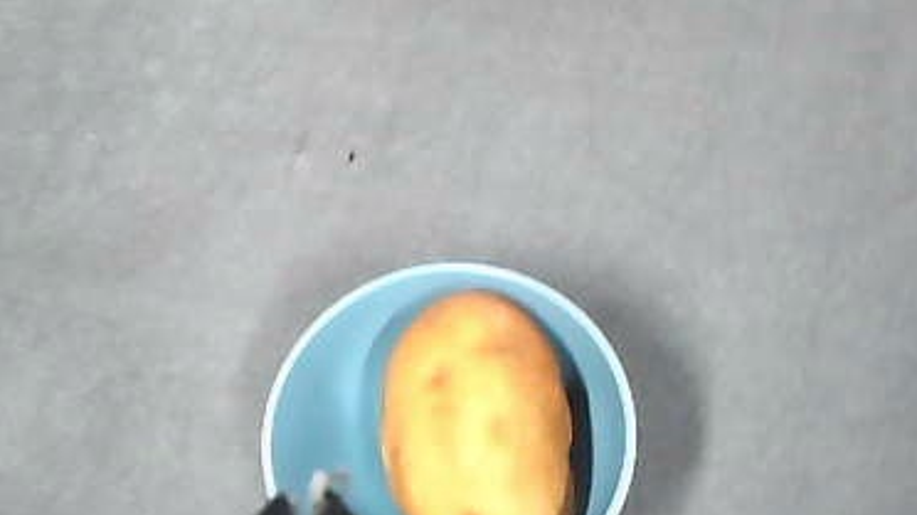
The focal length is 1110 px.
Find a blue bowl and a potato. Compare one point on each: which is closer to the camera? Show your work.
Blue bowl: at (324, 407), depth: about 40.1 cm
Potato: at (476, 417), depth: about 35.1 cm
Compare the depths: 35.1 < 40.1
Answer: potato
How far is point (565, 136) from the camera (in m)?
0.45
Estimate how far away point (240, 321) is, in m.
0.46
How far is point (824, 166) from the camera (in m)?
0.42
